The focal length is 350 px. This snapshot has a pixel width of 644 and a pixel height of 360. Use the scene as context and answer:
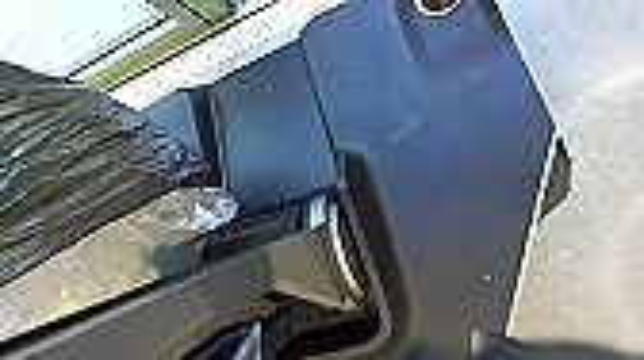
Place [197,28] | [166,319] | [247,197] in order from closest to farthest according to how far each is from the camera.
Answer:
[166,319] < [247,197] < [197,28]

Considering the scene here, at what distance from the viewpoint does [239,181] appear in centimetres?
53.4

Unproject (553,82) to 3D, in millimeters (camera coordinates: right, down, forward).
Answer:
(415, -175, 617)

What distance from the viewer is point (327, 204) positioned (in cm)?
35.0

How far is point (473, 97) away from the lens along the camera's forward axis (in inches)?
15.12

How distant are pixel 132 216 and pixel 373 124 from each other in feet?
0.904

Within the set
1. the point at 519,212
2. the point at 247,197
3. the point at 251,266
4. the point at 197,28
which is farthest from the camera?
the point at 197,28

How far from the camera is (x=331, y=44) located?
44.9cm

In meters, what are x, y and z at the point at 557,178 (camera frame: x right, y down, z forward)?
(0.245, -0.002, 0.359)

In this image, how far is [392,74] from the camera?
41.7 centimetres

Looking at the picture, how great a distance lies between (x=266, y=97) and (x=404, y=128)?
225 mm

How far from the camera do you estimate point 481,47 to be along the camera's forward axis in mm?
384

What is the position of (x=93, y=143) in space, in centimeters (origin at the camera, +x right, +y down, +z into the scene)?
(-17.2, -2.8, 26.2)

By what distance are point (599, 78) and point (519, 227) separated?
420mm

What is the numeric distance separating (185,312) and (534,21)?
733 millimetres

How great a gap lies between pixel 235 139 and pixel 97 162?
0.962ft

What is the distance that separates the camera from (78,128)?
26.3 cm

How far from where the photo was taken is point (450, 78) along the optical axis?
0.394 meters

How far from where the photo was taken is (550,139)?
0.352 meters

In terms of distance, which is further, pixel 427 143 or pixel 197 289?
pixel 427 143

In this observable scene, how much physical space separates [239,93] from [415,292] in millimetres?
389

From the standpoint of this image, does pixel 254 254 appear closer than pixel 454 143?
Yes

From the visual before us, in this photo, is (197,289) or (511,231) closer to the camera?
(197,289)
